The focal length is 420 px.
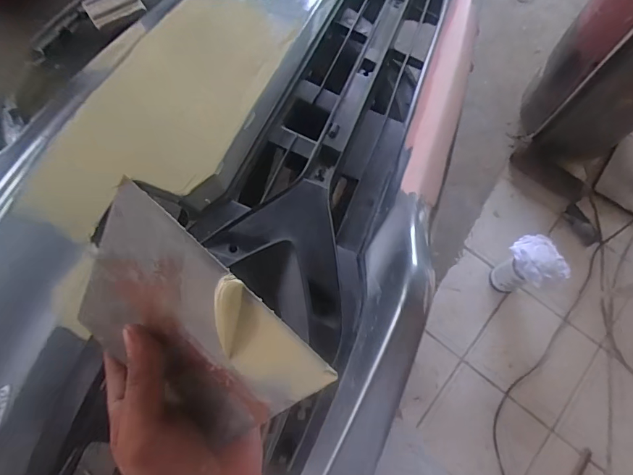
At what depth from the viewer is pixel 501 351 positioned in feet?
4.27

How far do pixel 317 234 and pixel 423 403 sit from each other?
1.01 metres

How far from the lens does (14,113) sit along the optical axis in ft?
1.68

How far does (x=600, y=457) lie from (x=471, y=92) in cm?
123.7

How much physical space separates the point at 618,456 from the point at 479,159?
0.99m

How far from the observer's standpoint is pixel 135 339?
225 millimetres

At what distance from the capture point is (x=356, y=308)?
1.268ft

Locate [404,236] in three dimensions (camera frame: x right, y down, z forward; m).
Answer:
(0.080, -0.001, 0.384)

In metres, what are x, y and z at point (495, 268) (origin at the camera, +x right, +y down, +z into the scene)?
(0.579, 0.102, 1.375)

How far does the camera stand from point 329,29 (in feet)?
1.89

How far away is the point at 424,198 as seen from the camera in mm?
410

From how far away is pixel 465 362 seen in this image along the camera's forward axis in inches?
50.42

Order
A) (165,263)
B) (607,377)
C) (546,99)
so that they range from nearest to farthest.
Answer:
1. (165,263)
2. (607,377)
3. (546,99)

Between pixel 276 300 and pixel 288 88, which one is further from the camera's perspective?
pixel 288 88

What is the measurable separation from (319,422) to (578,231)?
4.590 ft

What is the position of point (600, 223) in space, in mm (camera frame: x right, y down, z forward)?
(974, -49, 1456)

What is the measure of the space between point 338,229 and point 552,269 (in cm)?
94.8

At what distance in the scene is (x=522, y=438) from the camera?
122.7cm

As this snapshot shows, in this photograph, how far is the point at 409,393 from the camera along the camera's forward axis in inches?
48.29

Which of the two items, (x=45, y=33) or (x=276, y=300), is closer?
(x=276, y=300)

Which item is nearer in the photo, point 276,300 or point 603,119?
point 276,300

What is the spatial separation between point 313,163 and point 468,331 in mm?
1056

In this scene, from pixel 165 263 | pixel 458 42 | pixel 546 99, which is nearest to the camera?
pixel 165 263
